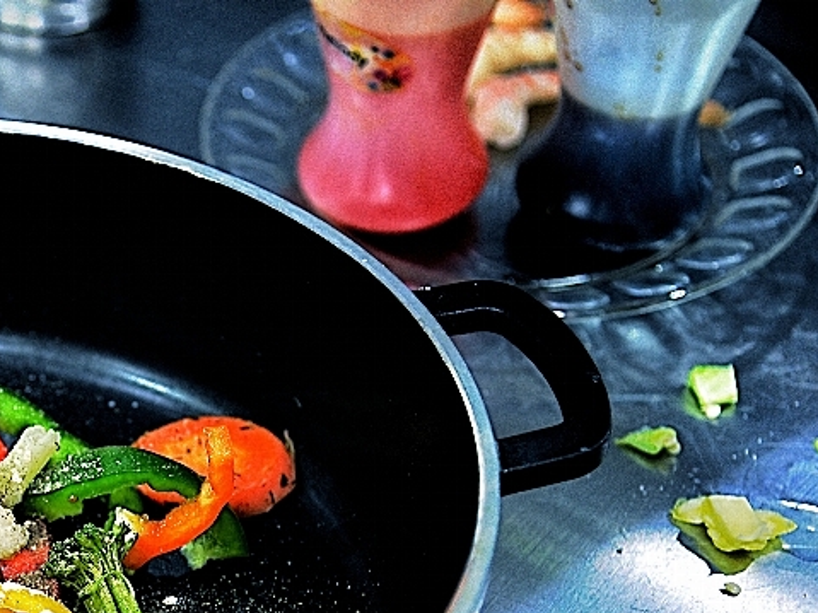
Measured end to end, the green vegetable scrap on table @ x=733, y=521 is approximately 3.4 centimeters.
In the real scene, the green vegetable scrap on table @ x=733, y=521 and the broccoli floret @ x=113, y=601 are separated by 17.5 centimeters, point to point.
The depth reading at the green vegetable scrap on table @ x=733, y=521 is 72.6 centimeters.
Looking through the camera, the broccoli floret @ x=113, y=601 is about 68.1 centimeters away.
